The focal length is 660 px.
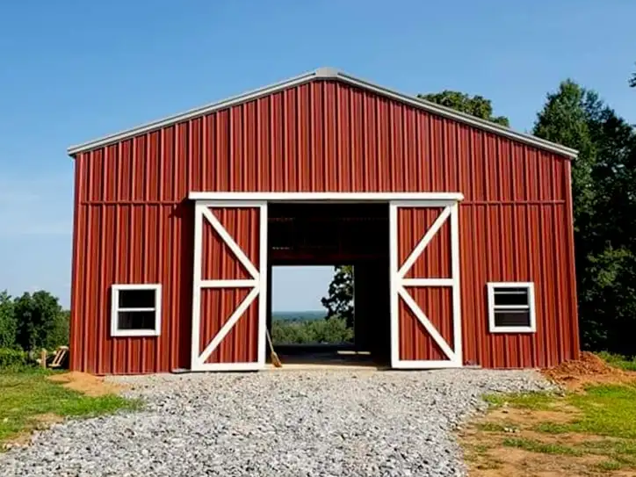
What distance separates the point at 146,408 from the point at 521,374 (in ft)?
24.3

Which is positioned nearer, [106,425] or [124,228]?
[106,425]

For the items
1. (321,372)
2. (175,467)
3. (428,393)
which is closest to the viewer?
(175,467)

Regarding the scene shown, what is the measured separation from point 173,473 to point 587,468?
4.23 m

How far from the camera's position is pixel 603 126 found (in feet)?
88.1

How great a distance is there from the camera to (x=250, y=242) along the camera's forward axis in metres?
14.4

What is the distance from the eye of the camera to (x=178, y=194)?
14415 millimetres

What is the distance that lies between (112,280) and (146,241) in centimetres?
107

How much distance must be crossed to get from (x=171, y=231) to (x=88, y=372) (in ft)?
11.0

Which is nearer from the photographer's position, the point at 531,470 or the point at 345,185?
the point at 531,470

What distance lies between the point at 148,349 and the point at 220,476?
8.21m

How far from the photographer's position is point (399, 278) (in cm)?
1432

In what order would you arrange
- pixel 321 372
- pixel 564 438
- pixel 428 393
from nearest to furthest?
pixel 564 438
pixel 428 393
pixel 321 372

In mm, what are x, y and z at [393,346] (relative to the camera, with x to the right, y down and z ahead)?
(1622, 2298, 14178)

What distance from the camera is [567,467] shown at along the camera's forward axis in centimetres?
699

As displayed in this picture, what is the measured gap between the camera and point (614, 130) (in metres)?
26.1

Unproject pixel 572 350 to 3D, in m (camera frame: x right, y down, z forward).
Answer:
(5.48, 2.42, 14.23)

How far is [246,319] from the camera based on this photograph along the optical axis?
46.4 ft

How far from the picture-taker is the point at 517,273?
1439cm

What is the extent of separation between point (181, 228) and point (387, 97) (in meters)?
5.38

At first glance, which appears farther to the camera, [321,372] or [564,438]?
[321,372]

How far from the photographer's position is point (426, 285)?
14.3 meters

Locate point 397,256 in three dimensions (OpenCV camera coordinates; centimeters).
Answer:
(174, 40, 1447)
